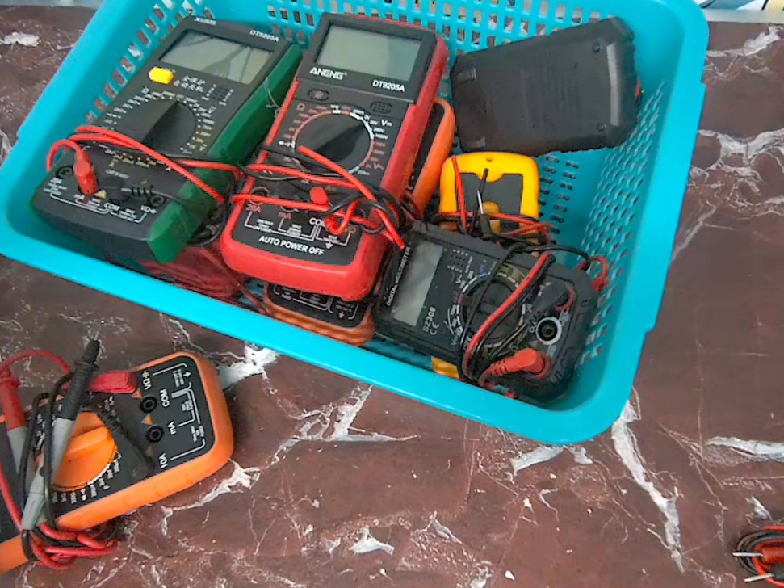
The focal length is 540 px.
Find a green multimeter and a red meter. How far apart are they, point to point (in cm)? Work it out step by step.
Green multimeter: at (197, 107), depth ≈ 31.9 cm
Red meter: at (353, 117), depth ≈ 33.1 cm
Gap across the image ≈ 9.0 cm
Depth gap = 33.1 − 31.9 = 1.2 cm
Total distance = √(gap across the image² + depth gap²) = √(9.0² + 1.2²) = 9.1 cm
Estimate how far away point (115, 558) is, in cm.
33.6
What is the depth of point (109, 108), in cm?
31.8
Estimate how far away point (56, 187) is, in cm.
28.8
